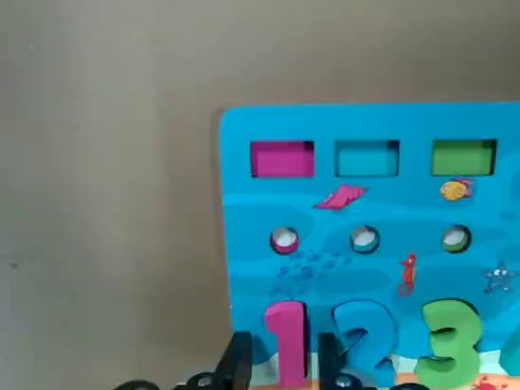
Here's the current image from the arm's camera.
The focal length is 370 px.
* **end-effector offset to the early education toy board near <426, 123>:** Right by 57 mm, up by 95 mm and forward by 5 mm
